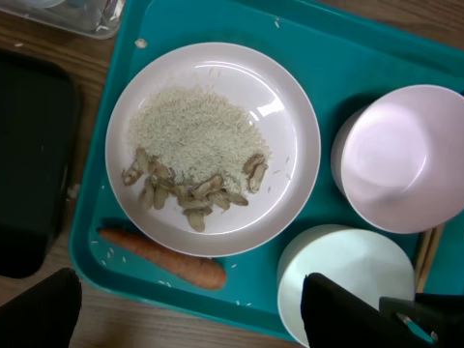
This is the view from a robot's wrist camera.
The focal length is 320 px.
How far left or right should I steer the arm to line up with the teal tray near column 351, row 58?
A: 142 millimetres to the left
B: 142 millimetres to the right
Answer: B
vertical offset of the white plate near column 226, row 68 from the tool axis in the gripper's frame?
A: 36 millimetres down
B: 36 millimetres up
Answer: B
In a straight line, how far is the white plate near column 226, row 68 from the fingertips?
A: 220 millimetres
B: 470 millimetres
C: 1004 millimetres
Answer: A
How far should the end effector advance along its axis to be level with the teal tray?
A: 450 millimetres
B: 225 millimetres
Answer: B
